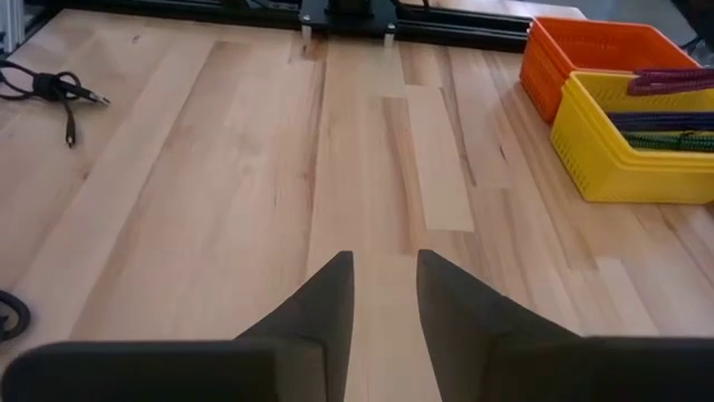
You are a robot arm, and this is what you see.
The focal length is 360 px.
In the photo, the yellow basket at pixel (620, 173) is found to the right of the gripper.
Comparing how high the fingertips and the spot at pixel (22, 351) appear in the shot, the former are higher.
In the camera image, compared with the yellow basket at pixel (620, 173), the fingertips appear lower.
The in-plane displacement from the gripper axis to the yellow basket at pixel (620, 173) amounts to 20.4 centimeters to the right and 2.3 centimeters down.
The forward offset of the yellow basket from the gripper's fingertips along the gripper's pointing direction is 18.3 centimeters.
